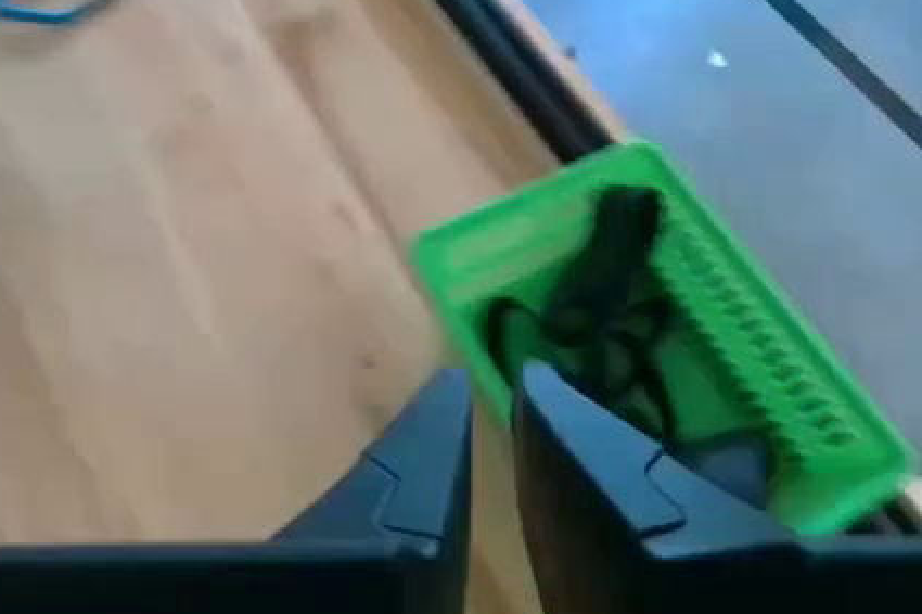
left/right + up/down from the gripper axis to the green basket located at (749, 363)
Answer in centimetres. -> 11.1 cm right, then 7.2 cm down
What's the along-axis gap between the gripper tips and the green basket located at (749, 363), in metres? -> 0.147 m
